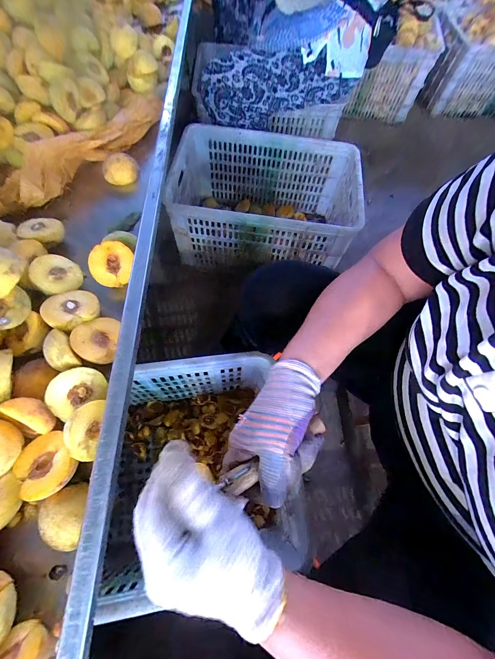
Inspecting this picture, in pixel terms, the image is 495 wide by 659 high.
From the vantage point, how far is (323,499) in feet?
2.28

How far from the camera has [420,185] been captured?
1411 mm

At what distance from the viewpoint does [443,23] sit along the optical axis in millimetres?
1319

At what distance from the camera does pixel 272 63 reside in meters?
0.80

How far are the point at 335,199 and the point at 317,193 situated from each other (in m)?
0.07

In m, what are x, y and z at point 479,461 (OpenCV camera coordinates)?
(0.189, 0.107, 0.224)

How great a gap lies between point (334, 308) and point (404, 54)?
1.58 meters

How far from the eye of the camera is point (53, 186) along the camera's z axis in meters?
0.51

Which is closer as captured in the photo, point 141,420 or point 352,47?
point 141,420

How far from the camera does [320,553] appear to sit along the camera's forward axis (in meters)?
0.63

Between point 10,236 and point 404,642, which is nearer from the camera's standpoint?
point 404,642

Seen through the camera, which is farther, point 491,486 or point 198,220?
point 198,220

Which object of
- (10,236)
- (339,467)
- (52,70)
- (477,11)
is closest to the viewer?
(10,236)

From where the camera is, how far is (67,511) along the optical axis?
28.7 cm

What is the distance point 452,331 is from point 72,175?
0.68m

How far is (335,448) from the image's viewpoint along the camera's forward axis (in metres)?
0.73

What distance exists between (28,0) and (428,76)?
1639mm

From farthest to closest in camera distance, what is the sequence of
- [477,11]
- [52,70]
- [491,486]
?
[477,11] → [52,70] → [491,486]

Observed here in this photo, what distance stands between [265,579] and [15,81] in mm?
879

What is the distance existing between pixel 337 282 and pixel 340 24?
908 mm

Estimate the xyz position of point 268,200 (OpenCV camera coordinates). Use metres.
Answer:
(0.086, -0.517, 1.106)

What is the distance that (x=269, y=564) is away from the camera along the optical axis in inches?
8.32

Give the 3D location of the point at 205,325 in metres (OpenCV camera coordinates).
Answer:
(-0.133, -0.012, 0.868)
